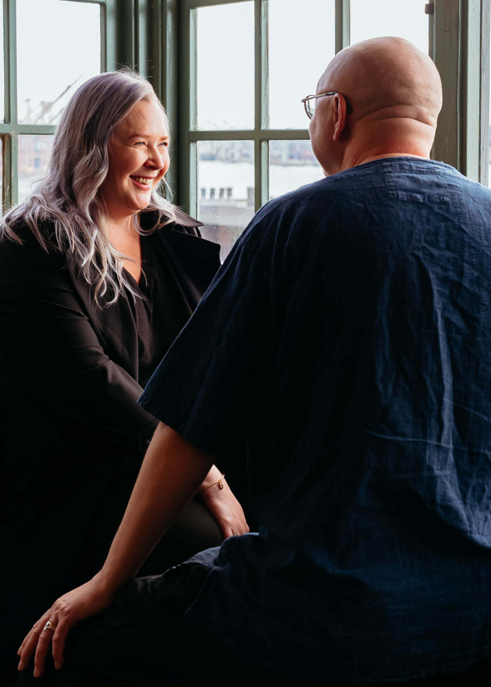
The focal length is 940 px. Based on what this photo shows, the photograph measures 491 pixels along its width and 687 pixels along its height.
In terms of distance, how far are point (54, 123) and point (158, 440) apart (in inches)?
66.1

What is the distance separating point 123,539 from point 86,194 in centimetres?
91

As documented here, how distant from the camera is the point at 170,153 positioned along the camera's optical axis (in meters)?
2.87

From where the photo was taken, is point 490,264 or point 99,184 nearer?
point 490,264

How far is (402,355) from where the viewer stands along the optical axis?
1193 mm

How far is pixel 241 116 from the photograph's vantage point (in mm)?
2675

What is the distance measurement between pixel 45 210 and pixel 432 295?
1035 mm

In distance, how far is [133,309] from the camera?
2033 mm

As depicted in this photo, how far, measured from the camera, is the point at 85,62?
9.15ft

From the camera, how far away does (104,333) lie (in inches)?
77.1

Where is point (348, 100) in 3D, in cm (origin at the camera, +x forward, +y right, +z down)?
(134, 15, -35)

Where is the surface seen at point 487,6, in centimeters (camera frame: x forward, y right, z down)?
(207, 54, -75)

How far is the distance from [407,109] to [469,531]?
58 centimetres

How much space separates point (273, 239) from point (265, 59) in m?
1.49

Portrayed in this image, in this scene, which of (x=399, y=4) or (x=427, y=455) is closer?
(x=427, y=455)

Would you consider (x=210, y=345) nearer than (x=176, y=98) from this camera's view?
Yes

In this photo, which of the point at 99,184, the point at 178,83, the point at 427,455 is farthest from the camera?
the point at 178,83

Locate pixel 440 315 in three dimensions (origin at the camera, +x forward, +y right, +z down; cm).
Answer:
(121, 25, -4)

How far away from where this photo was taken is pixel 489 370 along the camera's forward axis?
49.2 inches

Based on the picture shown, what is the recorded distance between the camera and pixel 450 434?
4.01 ft

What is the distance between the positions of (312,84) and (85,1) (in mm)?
783

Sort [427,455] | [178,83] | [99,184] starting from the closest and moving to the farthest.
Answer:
[427,455] < [99,184] < [178,83]

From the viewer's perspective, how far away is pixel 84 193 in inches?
79.9
